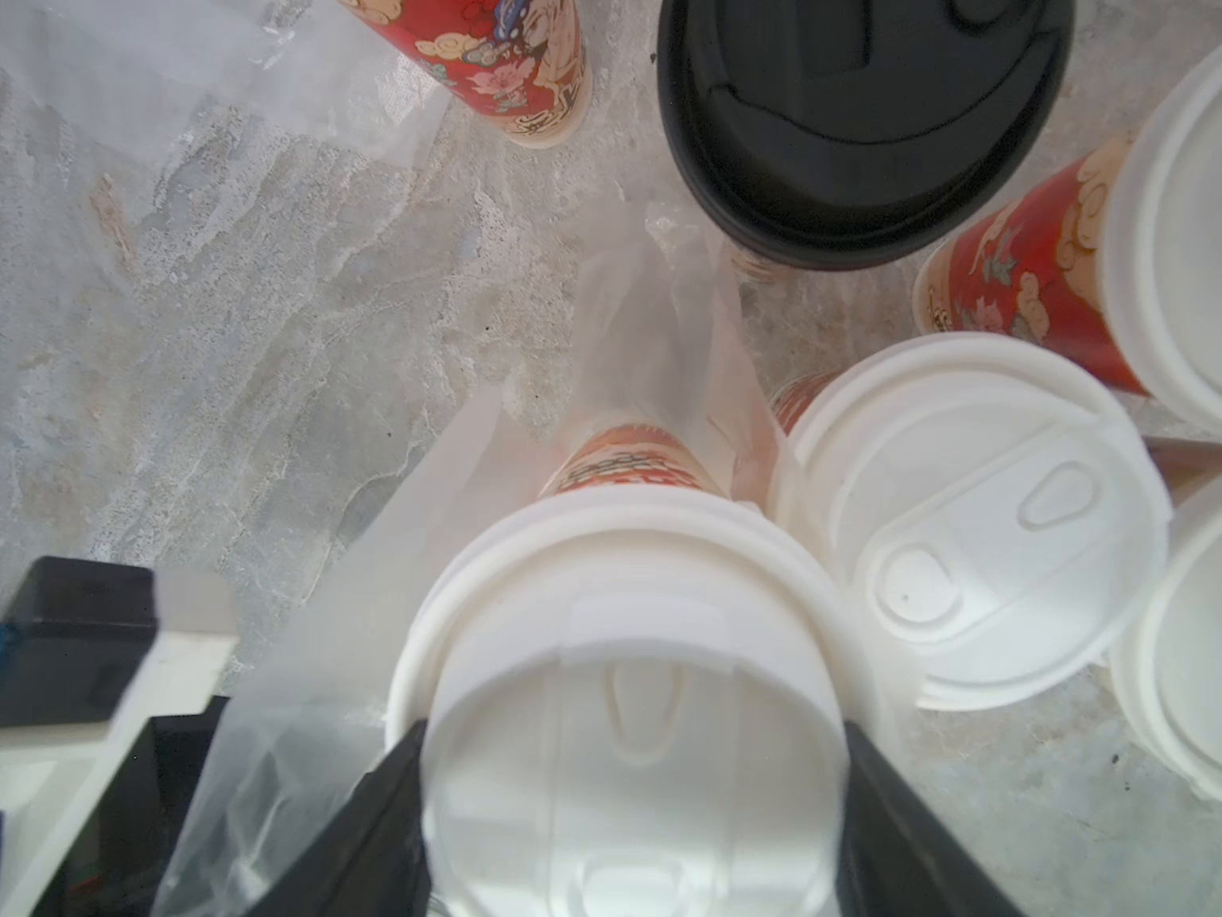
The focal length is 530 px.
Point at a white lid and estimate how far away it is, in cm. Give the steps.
Position in the image: (985, 483)
Edge pixels: (885, 351), (1089, 660)
Span in the image = sqrt((1089 - 885)^2 + (660 - 351)^2) = 370 px
Physical span: about 8.4 cm
Distance = focal length * physical span / span in the image = 530 * 8.4 / 370 = 12.0 cm
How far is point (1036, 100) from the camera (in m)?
0.113
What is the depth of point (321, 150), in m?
0.309
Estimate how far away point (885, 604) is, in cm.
12.8
